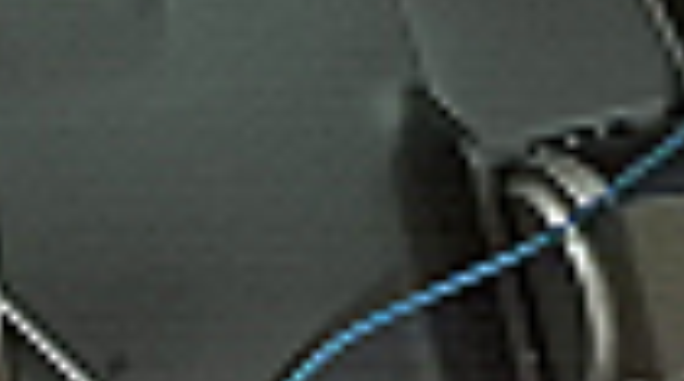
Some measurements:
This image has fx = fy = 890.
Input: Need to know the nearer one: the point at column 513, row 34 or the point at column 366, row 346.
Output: the point at column 366, row 346
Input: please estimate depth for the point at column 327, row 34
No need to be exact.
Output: ~18 inches
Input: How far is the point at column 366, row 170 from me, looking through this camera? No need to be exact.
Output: ~17 inches
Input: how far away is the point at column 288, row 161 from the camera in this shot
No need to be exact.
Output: ~17 inches
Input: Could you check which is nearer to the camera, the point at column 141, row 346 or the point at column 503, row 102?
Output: the point at column 141, row 346
